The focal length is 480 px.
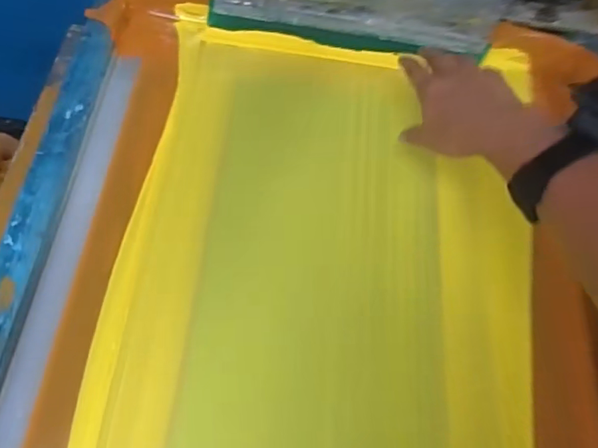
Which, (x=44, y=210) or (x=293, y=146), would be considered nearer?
(x=44, y=210)

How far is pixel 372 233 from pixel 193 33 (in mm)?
370

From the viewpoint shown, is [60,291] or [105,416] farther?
[60,291]

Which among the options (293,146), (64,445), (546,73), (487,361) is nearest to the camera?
(64,445)

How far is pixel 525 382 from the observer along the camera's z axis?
1.740ft

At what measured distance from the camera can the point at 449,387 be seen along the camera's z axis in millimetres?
521

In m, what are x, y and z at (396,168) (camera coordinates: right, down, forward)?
(0.112, -0.069, 0.614)

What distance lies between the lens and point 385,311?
54.1 centimetres

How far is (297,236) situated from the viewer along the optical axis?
54.8 centimetres

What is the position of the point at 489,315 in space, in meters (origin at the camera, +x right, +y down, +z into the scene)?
(0.190, 0.092, 0.550)

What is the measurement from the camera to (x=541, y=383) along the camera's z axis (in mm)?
549

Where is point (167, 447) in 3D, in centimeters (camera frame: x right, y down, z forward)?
(-12.6, 21.0, 45.3)

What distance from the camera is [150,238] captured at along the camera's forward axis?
1.711ft

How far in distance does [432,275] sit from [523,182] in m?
0.20

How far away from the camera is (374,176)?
603 mm

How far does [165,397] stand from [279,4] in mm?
489

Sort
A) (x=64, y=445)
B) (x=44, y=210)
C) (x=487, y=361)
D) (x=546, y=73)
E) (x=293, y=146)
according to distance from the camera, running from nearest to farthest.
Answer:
1. (x=64, y=445)
2. (x=44, y=210)
3. (x=487, y=361)
4. (x=293, y=146)
5. (x=546, y=73)

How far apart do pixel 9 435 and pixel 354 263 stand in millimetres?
385

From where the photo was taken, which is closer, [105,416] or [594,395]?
[105,416]

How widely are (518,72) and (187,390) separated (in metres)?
0.61

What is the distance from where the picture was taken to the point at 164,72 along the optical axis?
2.030 ft

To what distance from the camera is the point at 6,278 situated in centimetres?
44.8

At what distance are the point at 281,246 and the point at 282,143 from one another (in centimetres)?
13.6
